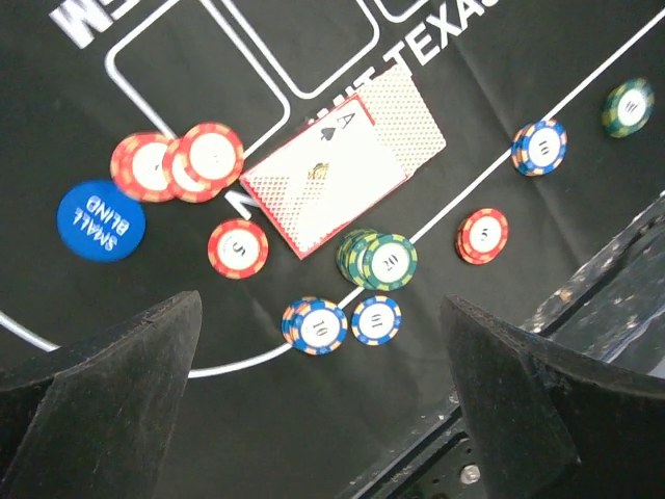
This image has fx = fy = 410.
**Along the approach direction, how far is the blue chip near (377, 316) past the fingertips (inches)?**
about 3.1 inches

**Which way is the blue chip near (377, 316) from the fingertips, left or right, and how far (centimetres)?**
4.2 centimetres right

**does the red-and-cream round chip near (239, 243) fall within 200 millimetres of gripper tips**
yes

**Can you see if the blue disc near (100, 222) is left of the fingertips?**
yes

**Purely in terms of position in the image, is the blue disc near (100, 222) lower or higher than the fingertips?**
higher

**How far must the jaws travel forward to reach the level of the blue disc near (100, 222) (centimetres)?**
about 9.0 centimetres

